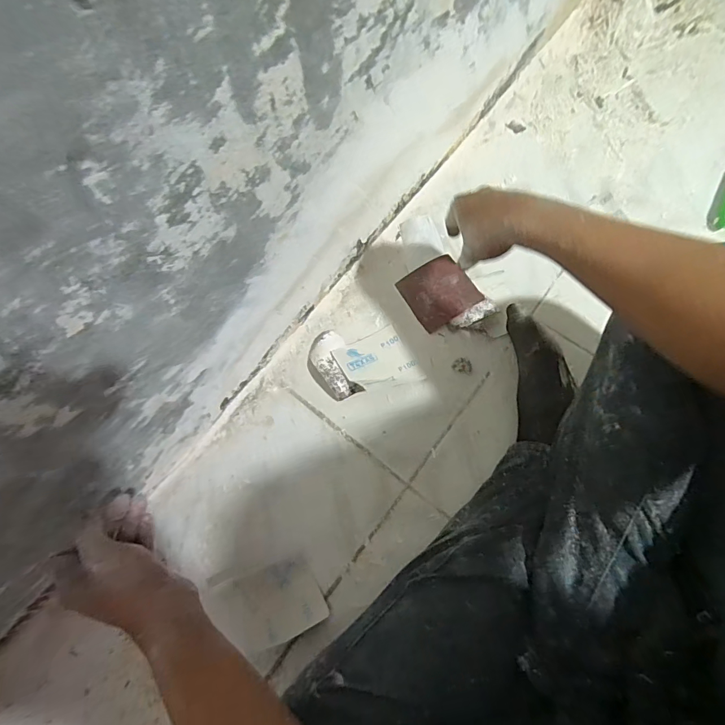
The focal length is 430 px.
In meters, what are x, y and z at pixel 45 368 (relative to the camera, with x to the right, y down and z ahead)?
(-0.229, 0.005, 0.306)

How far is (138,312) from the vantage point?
34.7 cm

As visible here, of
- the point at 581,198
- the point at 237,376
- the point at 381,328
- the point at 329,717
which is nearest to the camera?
the point at 329,717

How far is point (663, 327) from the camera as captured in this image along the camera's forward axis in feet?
1.014

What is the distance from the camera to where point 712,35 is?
2.707ft

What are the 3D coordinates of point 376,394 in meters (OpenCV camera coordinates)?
(0.019, 0.043, 0.575)

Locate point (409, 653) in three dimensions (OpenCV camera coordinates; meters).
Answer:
(0.041, 0.254, 0.370)

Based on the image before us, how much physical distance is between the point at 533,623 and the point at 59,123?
520 millimetres

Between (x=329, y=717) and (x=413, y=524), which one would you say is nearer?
(x=329, y=717)

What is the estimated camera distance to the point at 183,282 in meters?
0.373

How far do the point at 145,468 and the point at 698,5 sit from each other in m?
1.287

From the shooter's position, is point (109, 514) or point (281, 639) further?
point (281, 639)

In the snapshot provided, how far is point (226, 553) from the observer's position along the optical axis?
0.522 meters

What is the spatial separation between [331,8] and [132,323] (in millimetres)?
295

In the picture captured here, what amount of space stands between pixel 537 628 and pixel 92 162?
510mm

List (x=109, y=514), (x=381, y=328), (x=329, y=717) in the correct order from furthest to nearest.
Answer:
(x=381, y=328)
(x=109, y=514)
(x=329, y=717)

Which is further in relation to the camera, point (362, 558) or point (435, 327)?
point (435, 327)

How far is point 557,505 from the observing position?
1.407 ft

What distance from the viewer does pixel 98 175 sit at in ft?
0.838

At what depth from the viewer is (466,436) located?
56.8 centimetres

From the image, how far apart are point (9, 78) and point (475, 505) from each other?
50.9 centimetres

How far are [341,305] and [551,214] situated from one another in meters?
0.342

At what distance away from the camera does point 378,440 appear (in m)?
0.567
